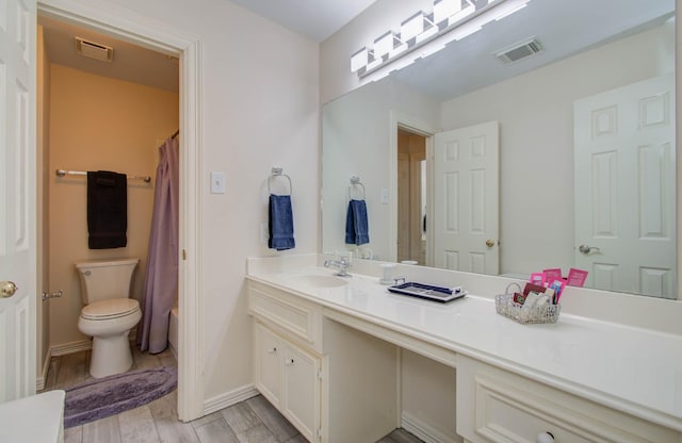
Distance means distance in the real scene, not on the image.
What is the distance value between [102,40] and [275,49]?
1192 millimetres

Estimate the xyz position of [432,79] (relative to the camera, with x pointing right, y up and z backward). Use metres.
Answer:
(0.45, 0.71, -1.57)

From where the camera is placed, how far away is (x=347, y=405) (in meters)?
1.38

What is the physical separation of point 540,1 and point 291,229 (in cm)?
158

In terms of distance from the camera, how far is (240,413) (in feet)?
5.67

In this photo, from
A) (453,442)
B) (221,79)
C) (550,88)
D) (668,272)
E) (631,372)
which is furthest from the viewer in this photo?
(221,79)

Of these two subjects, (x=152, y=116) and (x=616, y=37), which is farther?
(x=152, y=116)

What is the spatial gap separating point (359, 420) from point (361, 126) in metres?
1.60

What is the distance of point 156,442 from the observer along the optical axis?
1.51 m

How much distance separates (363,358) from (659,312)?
104 centimetres

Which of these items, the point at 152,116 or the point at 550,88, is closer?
the point at 550,88

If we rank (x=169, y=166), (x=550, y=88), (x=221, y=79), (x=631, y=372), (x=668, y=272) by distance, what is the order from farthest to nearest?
(x=169, y=166)
(x=221, y=79)
(x=550, y=88)
(x=668, y=272)
(x=631, y=372)

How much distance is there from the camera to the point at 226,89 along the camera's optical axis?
1789 mm

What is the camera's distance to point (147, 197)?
2881 mm

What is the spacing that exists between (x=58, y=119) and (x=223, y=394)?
2463mm

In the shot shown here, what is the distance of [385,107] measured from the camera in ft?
6.00

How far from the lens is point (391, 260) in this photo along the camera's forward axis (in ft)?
5.88

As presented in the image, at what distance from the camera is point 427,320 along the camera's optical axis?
1.02 m

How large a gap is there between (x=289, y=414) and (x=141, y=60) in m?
2.62

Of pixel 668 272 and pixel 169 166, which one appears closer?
pixel 668 272

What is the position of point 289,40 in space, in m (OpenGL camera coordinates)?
(-0.34, 1.18, -2.06)

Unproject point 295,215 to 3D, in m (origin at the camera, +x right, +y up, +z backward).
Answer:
(-0.30, 0.04, -2.09)

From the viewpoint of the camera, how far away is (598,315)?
40.5 inches
